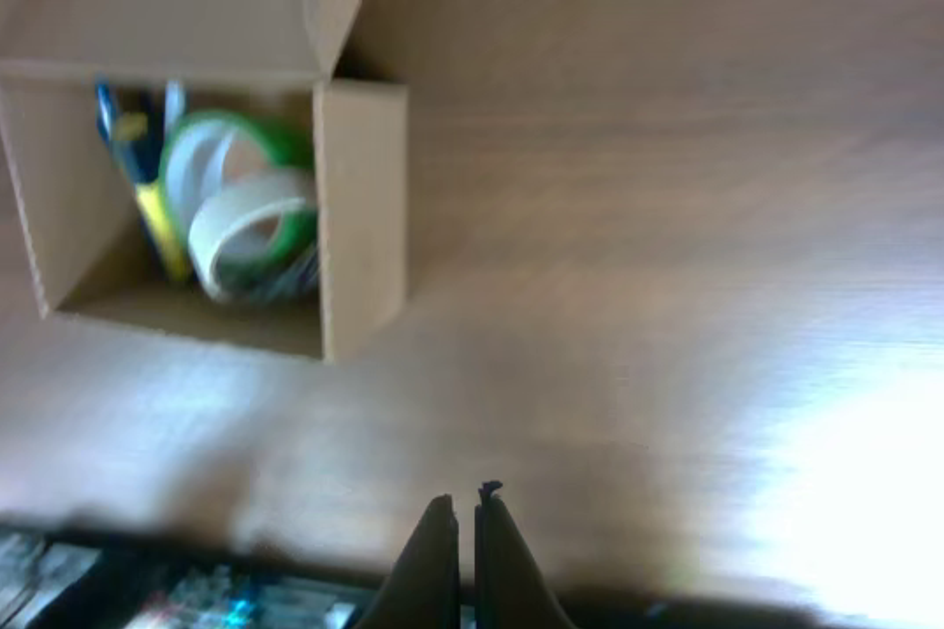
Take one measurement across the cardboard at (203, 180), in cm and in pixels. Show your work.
True size ≈ 21.1 cm
Edge pixels: (13, 180), (405, 180)
Size in the image = 405 - 13 = 392 px
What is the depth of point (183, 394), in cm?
46.5
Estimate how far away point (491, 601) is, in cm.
6.2
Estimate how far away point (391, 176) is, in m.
0.327
